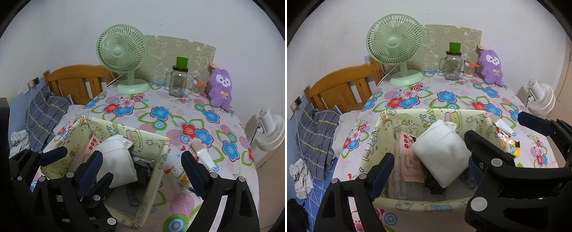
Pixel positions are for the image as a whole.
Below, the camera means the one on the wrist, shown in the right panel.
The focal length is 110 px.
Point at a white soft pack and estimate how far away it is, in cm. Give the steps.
Location: (440, 153)
Endpoints: (425, 166), (461, 138)
Span in the image = √((461 − 425)² + (166 − 138)²) = 46 px
True span ≈ 7.0 cm
Distance from the camera = focal length × true span / span in the image = 110 × 7.0 / 46 = 16.7 cm
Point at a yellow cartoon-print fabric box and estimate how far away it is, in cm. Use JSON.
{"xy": [411, 116], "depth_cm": 19.0}
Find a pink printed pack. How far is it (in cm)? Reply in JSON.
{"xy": [410, 155], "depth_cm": 17.2}
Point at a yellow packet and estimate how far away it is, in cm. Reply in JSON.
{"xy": [509, 144], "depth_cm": 21.7}
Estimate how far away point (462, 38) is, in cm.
44.3
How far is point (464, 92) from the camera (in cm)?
41.4
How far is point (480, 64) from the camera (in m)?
0.497
